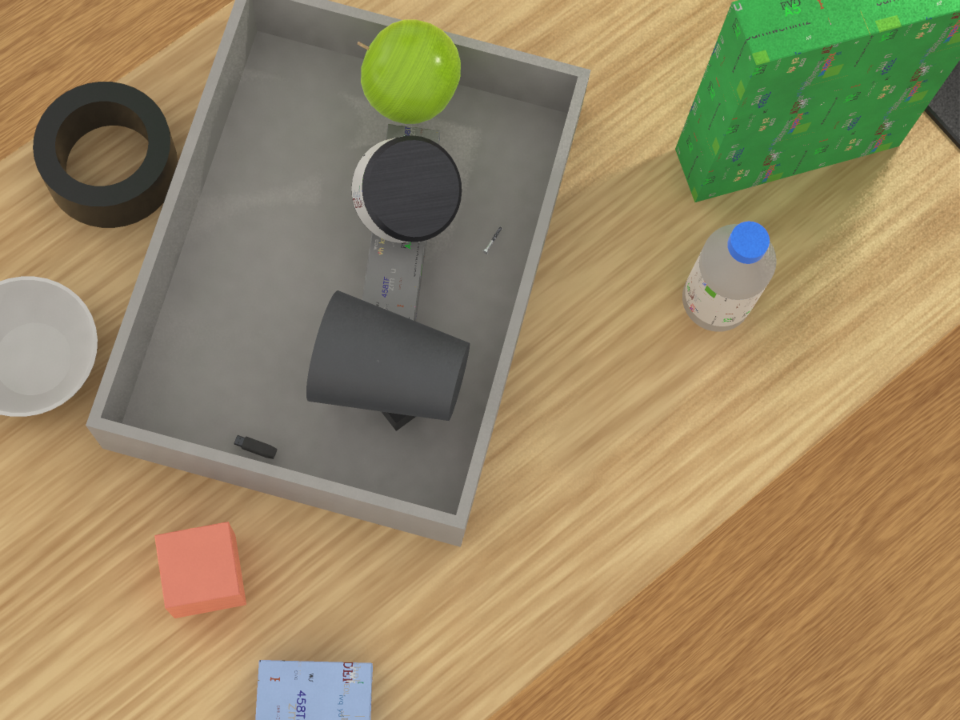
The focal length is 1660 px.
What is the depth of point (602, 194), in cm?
142.3
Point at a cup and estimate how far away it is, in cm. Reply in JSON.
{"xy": [384, 362], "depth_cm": 125.4}
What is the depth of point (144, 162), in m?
1.361
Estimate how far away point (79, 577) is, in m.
1.309
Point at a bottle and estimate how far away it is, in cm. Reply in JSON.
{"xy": [729, 276], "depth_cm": 129.0}
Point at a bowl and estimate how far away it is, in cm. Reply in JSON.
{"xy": [42, 345], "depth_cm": 135.8}
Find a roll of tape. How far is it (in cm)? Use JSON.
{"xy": [90, 116], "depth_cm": 139.6}
